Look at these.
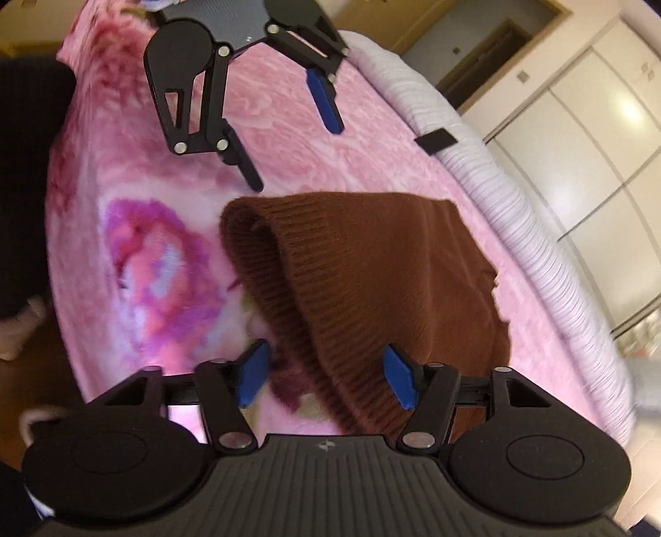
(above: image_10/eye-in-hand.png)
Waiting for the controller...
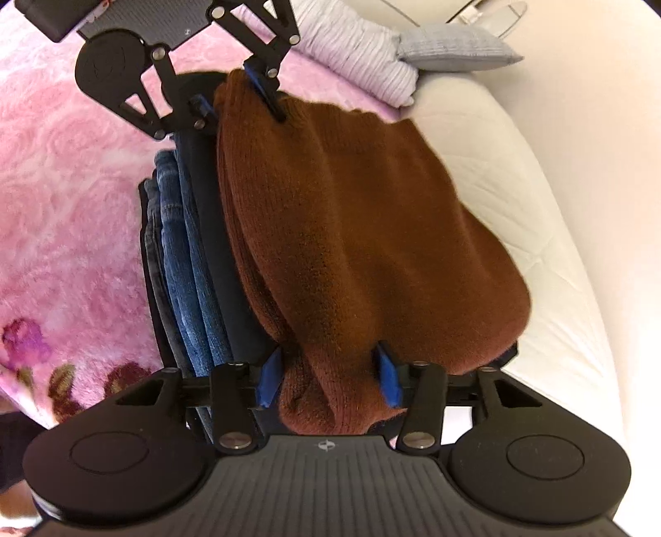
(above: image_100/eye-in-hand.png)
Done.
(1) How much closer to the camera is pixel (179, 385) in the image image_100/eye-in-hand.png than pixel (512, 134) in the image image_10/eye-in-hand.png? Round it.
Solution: 1.6m
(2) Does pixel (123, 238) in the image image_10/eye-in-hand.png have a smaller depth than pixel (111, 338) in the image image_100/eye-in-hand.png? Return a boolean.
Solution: true
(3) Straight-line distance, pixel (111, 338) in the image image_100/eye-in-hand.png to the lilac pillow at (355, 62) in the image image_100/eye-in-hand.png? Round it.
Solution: 0.8m
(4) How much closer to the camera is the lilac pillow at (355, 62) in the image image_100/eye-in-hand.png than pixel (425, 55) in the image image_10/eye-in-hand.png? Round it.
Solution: 1.9m
